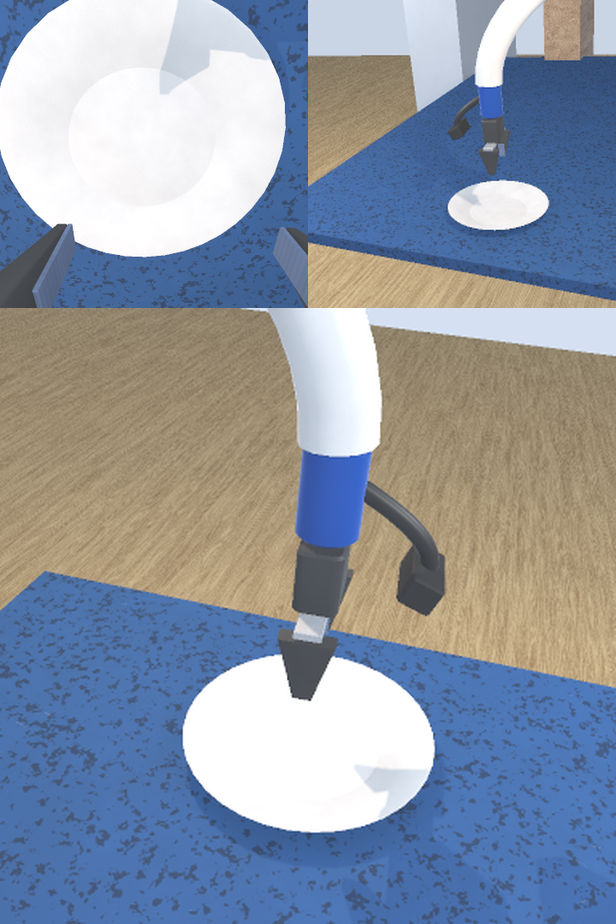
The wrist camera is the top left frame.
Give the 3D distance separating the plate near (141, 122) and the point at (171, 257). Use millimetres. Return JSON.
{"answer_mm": 158}
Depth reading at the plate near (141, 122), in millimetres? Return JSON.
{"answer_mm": 176}
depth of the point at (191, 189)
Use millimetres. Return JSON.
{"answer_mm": 203}
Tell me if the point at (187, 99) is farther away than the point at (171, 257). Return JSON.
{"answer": false}
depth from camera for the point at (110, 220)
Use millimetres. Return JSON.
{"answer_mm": 205}
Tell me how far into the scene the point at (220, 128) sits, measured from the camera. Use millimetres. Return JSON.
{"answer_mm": 179}
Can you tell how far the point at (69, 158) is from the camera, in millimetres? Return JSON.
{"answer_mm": 184}
